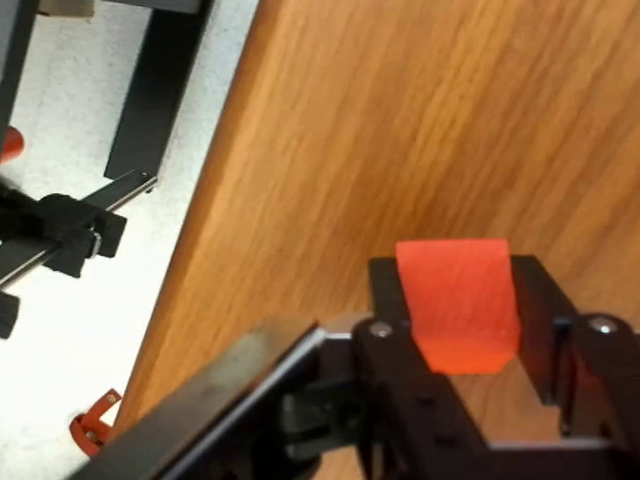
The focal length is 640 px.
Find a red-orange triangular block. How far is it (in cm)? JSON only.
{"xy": [455, 271], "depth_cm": 15.9}
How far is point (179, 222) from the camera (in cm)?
92.3
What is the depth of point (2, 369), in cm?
98.7
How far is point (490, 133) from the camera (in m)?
0.181
